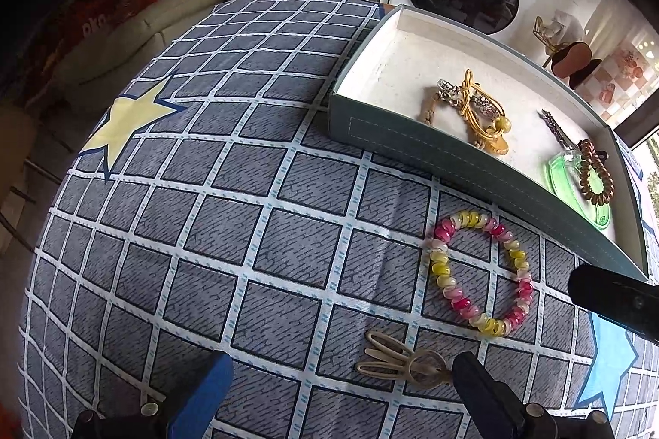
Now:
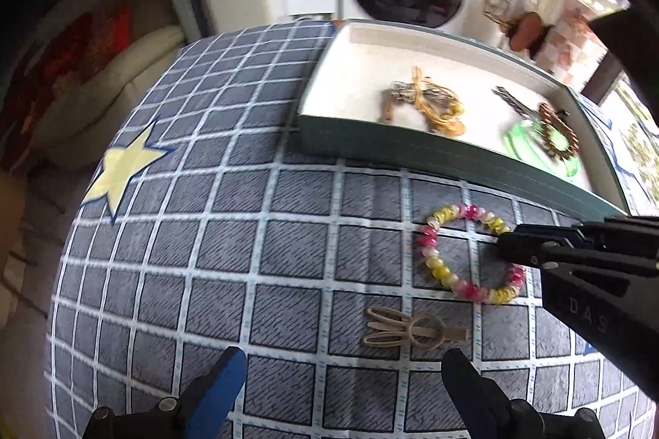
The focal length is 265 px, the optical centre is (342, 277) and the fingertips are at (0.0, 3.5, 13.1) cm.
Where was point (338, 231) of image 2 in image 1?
[351, 236]
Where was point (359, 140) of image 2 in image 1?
[393, 135]
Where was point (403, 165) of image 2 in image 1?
[435, 174]
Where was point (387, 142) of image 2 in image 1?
[423, 145]
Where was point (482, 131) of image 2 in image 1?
[523, 155]
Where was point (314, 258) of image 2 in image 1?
[319, 262]
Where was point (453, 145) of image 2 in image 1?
[492, 163]
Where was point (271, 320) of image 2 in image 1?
[260, 325]
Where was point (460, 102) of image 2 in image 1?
[506, 118]
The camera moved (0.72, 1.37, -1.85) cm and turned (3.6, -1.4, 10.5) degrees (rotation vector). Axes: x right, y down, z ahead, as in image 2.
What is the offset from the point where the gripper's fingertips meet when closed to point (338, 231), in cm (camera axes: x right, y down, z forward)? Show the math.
Same point in image 1: (351, 236)
Lens distortion: small
With the camera's turn undone = (351, 236) rotated by (-3.6, 1.4, -10.5) degrees = (351, 251)
Parallax in y = 251 - 231 = 20 px
Pixels from centre = 251 - 277 = -26 px
Depth = (focal length × move down - pixels from centre × move ahead) / parallax = (265 × 1.37 - (-26) × (-1.85)) / 20 = (363.05 - 48.1) / 20 = 314.95 / 20 = 15.7 cm
Right of the camera = (x - centre x) × depth / focal length = (338 - 342) × 15.7 / 265 = -0.2 cm
Down from the camera = (y - centre y) × depth / focal length = (231 - 277) × 15.7 / 265 = -2.7 cm
Offset = (right, down, depth) - fingertips = (-0.2, -2.7, 15.7) - (0.0, 3.5, 13.1) = (-0.2, -6.2, 2.6) cm
Would closing now pinch that exact spot? no
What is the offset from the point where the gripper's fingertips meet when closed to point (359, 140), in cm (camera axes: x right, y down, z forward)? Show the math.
Same point in image 1: (393, 135)
Lens distortion: noticeable, but triangulation still works here
With the camera's turn undone = (393, 135) rotated by (-3.6, 1.4, -10.5) degrees = (373, 148)
Parallax in x = 373 - 359 = 14 px
Pixels from centre = 373 - 342 = 31 px
Depth = (focal length × move right - pixels from centre × move ahead) / parallax = (265 × 0.72 - 31 × (-1.85)) / 14 = (190.8 - (-57.35)) / 14 = 248.15 / 14 = 17.7 cm
Right of the camera ≈ 1.3 cm
Down from the camera ≈ -10.1 cm
Offset = (right, down, depth) - fingertips = (1.3, -10.1, 17.7) - (0.0, 3.5, 13.1) = (1.3, -13.6, 4.6) cm
Would closing now pinch that exact spot? no
